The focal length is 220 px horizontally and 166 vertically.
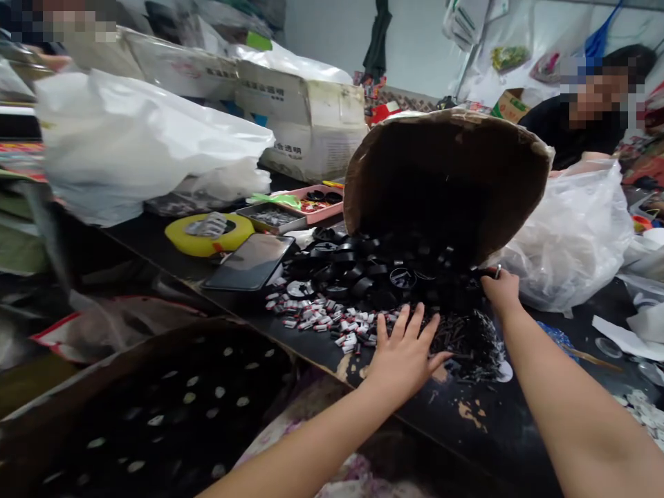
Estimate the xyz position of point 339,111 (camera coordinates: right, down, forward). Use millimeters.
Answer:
(29, -546, 688)

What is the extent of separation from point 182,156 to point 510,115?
2637 millimetres

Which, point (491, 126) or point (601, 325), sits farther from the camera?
point (601, 325)

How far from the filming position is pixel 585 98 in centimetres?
56.2

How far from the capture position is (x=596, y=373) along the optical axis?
0.26 meters

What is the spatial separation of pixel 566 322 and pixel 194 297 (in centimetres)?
92.1

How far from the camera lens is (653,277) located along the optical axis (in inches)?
15.24

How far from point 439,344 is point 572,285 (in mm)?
303

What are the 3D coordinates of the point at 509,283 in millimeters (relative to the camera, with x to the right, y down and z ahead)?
(305, 85, 313)

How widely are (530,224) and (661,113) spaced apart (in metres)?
2.36

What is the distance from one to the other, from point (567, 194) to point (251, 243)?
84.5cm

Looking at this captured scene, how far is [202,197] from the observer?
0.67 m

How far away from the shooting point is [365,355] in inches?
13.57

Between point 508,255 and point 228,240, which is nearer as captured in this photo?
point 508,255

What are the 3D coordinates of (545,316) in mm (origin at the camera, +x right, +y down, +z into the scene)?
(454, 205, 362)

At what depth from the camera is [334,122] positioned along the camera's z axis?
711 millimetres

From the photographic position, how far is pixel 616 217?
31.7 cm

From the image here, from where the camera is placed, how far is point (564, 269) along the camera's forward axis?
314 millimetres

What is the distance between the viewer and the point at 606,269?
0.920ft

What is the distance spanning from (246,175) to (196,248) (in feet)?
0.86

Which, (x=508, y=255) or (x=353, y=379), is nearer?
(x=353, y=379)
